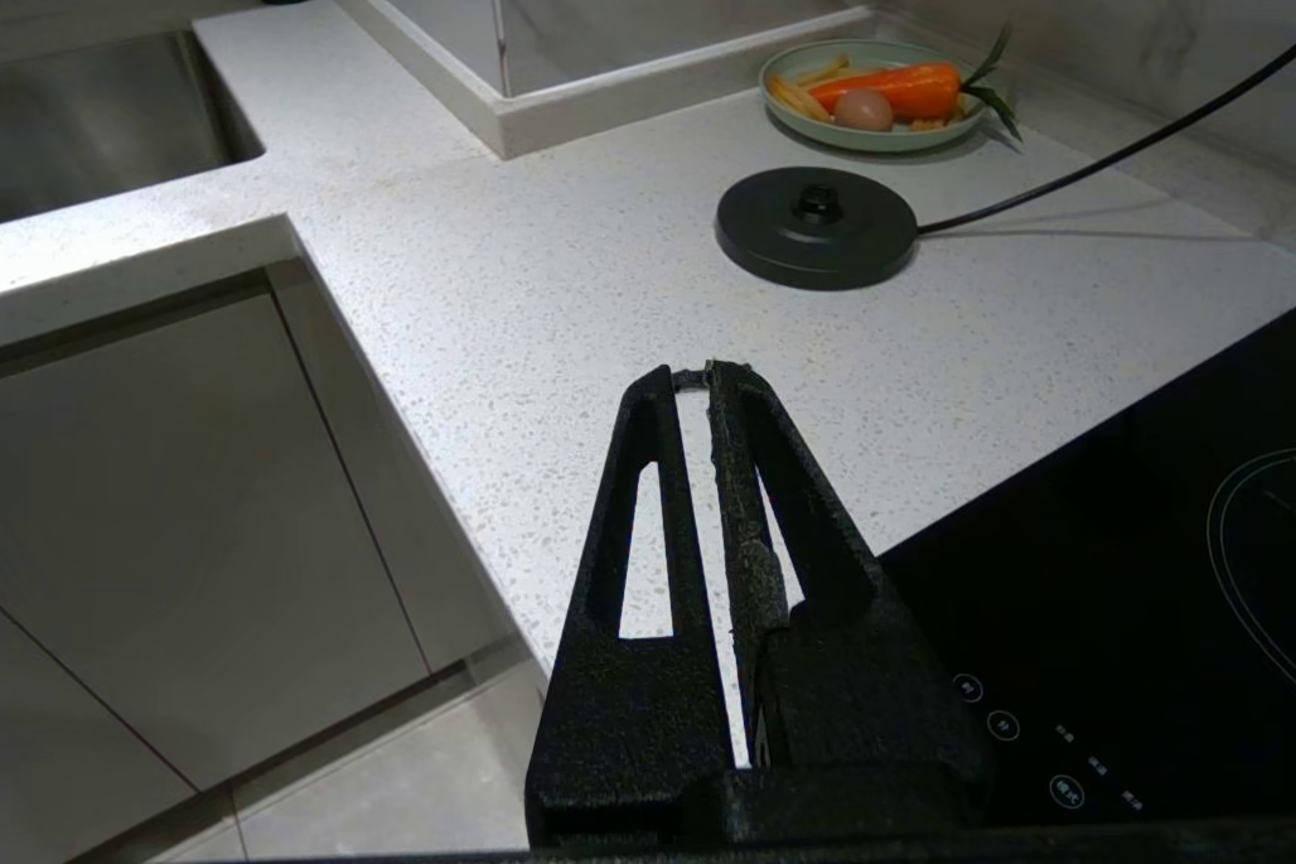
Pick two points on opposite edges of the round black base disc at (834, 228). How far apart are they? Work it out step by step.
Physical size ≈ 13.8 cm
Endpoints: (716, 228), (917, 228)
Apparent size = 917 − 716 = 201 px
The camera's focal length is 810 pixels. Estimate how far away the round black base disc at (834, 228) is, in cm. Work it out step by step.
Depth = focal length × physical size / apparent size = 810 × 13.8 / 201 = 55.6 cm
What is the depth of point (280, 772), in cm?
114.2
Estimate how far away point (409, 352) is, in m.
0.501
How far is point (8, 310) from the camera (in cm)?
56.0
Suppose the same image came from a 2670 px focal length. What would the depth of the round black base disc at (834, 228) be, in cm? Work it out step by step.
Depth = focal length × physical size / apparent size = 2670 × 13.8 / 201 = 183.3 cm
